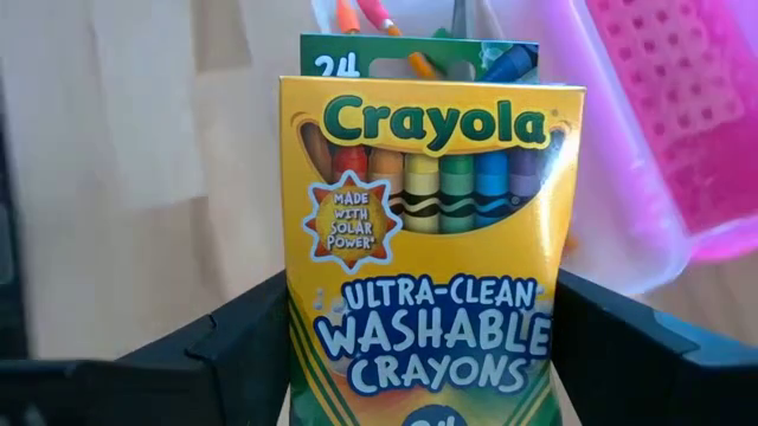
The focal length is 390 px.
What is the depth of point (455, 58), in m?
0.110
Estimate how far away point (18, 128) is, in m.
0.206
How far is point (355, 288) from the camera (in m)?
0.086
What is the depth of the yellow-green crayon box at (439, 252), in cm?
9.0
